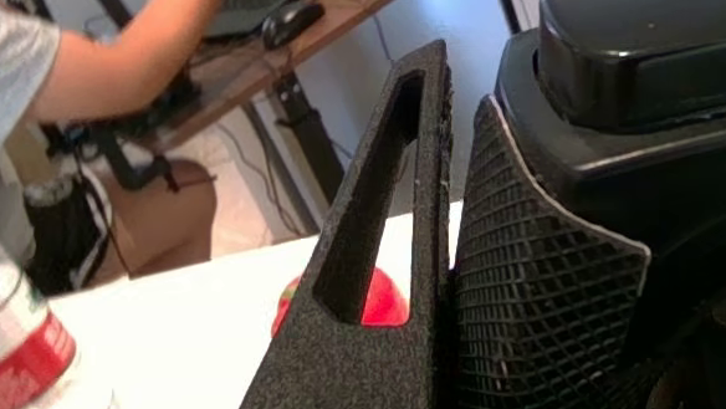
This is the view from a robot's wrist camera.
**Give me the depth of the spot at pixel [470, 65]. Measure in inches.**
71.7 in

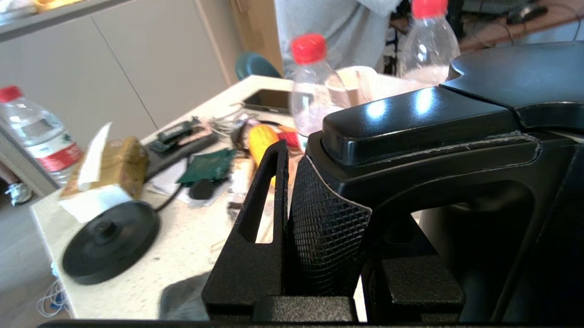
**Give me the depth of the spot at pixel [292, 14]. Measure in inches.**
29.9 in

